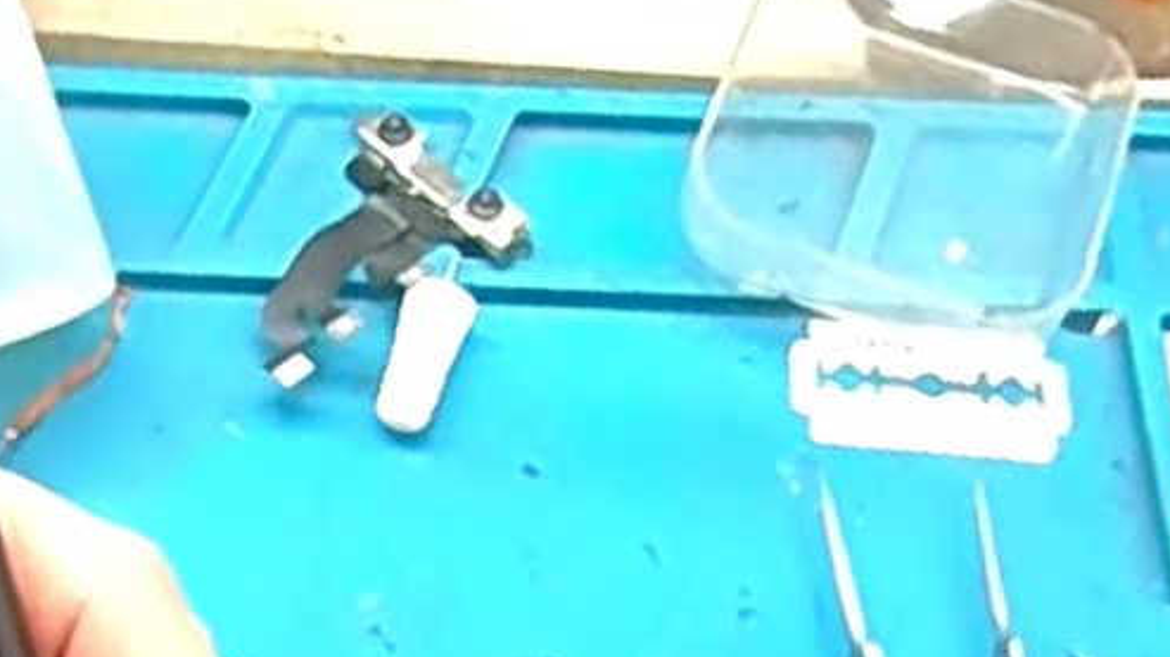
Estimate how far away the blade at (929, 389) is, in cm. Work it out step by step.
Endpoints: (787, 376), (1070, 402)
True size ~ 4.4 cm
Size in the image = sqrt((1070 - 787)**2 + (402 - 376)**2) = 284 px
Focal length ~ 1820 px
Distance from the camera = focal length * true size / size in the image = 1820 * 4.4 / 284 = 28.2 cm
